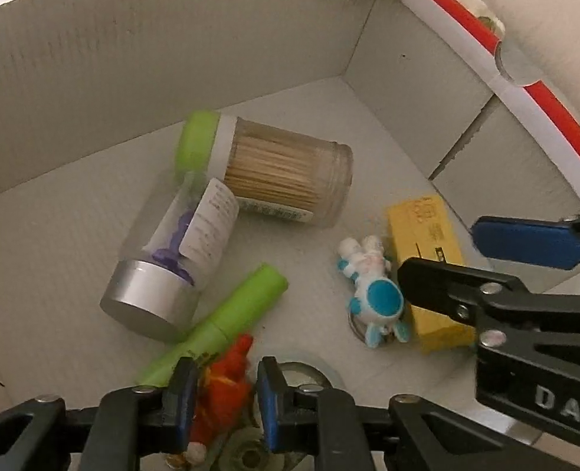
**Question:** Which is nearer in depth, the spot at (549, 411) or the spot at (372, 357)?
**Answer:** the spot at (549, 411)

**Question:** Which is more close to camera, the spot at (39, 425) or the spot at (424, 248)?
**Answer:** the spot at (39, 425)

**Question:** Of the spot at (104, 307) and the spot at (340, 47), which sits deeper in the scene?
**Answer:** the spot at (340, 47)

